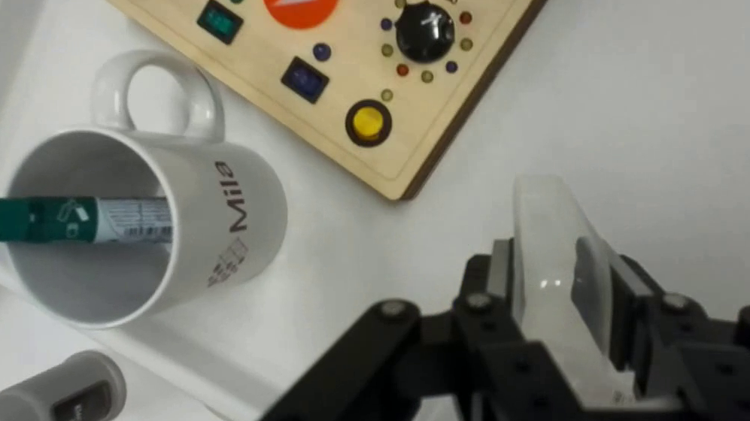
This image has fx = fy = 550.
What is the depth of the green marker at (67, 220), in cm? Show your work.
True span ≈ 2.0 cm
Endpoints: (67, 197), (67, 242)
Span in pixels = 242 - 197 = 45 px
Depth = focal length · true span / span in pixels = 550 · 2.0 / 45 = 24.4 cm
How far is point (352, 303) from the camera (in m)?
0.320
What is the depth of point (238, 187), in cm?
27.6
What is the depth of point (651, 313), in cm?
12.7
